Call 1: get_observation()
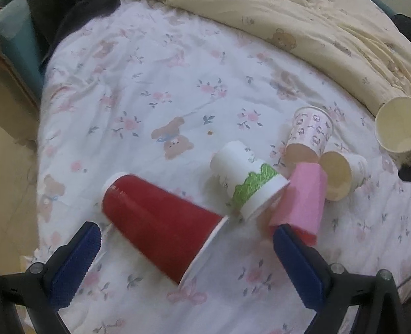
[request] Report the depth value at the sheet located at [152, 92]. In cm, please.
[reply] 32.1
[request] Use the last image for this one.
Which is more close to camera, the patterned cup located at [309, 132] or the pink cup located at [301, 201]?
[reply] pink cup
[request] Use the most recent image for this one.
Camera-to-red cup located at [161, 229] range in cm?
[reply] 17.0
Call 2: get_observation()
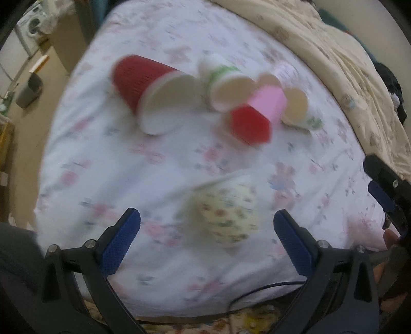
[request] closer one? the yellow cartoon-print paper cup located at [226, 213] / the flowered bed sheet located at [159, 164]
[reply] yellow cartoon-print paper cup
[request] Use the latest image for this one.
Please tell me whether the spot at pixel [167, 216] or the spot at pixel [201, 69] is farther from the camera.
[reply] spot at pixel [201, 69]
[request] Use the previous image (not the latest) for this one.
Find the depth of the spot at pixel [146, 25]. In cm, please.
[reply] 41.6
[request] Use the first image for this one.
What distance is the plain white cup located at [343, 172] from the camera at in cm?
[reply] 23.1
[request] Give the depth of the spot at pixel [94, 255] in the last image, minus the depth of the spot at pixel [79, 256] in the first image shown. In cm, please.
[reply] -2.3
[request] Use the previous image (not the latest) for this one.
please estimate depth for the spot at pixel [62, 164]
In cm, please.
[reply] 24.0
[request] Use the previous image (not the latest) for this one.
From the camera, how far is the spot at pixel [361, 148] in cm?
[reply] 30.5
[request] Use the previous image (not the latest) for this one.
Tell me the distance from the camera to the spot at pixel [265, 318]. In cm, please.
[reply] 19.7
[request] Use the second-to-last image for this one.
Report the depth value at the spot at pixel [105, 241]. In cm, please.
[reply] 21.8
